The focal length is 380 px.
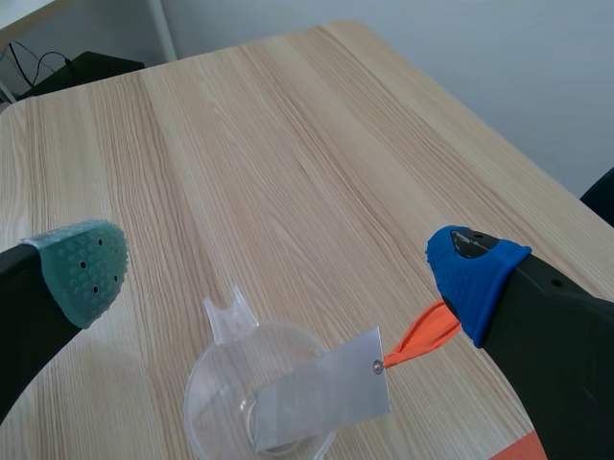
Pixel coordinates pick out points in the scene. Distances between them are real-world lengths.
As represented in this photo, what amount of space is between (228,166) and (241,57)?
0.269 m

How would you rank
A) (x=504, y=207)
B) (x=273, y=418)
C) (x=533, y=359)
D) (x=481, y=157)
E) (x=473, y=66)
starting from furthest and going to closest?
(x=473, y=66), (x=481, y=157), (x=504, y=207), (x=273, y=418), (x=533, y=359)

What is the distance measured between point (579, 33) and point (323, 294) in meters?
0.821

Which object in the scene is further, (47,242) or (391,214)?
(391,214)

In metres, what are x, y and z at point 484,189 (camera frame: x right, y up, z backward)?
(0.201, 0.046, -0.439)

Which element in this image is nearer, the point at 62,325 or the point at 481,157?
the point at 62,325

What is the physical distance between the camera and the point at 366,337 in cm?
20.8

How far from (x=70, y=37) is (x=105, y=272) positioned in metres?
1.776

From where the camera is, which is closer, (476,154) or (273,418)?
(273,418)

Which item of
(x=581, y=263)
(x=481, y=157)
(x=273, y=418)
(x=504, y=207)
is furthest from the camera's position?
(x=481, y=157)

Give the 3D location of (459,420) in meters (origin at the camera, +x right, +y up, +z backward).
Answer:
(0.115, -0.151, -0.292)

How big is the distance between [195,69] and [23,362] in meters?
0.620

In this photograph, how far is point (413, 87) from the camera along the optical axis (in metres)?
0.567

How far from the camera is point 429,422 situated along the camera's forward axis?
0.957 ft

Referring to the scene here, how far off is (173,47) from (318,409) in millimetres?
1631

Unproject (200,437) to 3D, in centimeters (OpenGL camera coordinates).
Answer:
(-6.6, -12.3, -21.7)

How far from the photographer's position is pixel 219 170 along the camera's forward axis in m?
0.467

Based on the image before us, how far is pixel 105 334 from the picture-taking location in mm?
339

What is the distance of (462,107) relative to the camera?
0.534m

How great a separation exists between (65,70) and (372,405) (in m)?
1.652

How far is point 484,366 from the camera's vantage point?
1.038ft

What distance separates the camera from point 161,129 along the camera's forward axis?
518 mm

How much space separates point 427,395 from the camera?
11.97 inches
